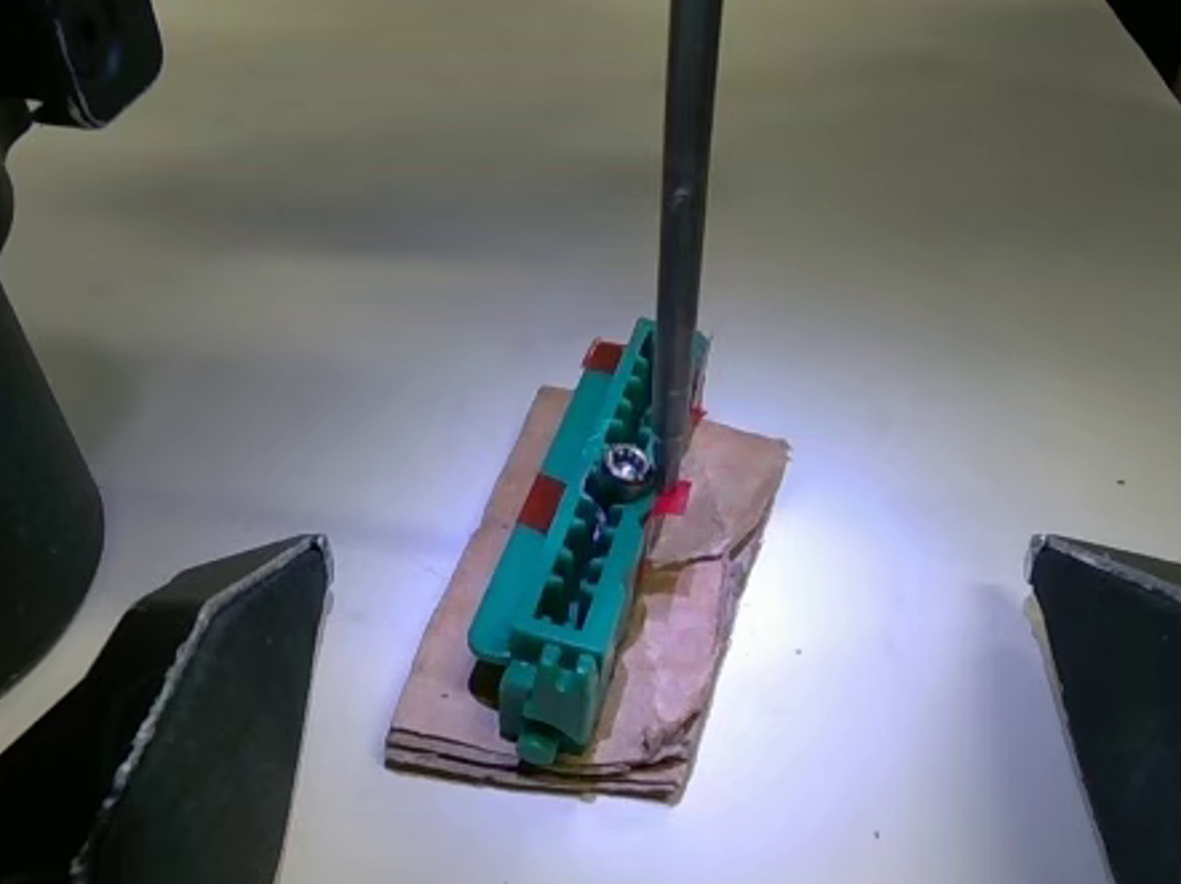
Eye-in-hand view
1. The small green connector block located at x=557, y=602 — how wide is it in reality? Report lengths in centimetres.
1.2 cm
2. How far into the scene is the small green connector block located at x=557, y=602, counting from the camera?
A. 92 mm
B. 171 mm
A
